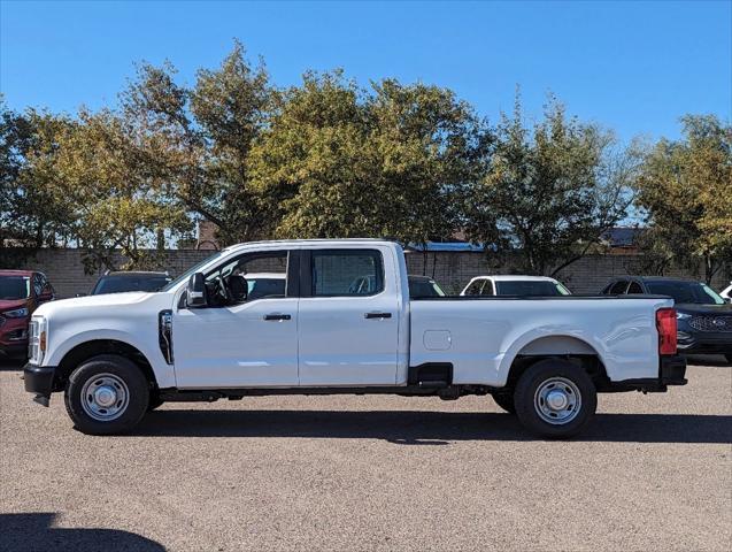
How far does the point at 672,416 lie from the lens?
8.73 meters

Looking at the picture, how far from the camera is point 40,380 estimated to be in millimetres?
7316

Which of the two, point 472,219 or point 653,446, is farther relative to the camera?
point 472,219

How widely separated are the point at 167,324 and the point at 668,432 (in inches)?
220

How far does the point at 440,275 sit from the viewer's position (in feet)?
84.5

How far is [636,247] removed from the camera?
89.9 feet

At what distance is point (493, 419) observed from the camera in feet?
27.9

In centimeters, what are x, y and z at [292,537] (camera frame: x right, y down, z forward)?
(-48, 170, 456)

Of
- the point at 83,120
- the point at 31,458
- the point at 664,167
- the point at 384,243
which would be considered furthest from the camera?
the point at 664,167

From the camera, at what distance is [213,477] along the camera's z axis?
5855mm

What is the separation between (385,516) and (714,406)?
6.38 metres

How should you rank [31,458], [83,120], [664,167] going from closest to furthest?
1. [31,458]
2. [83,120]
3. [664,167]

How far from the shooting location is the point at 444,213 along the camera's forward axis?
2153 cm

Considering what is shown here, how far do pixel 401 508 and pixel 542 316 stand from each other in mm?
3067

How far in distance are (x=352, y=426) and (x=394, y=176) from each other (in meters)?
11.7

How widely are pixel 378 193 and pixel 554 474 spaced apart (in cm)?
1329

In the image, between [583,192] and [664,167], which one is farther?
[664,167]

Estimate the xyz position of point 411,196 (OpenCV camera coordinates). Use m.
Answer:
(1.27, -2.21, 19.45)

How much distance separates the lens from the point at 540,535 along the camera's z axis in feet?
15.3

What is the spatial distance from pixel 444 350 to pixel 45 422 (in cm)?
457

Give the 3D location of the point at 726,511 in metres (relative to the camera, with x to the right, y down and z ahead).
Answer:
(2.67, 1.74, 5.20)

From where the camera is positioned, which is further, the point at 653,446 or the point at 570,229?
the point at 570,229

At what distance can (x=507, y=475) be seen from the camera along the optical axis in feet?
19.7
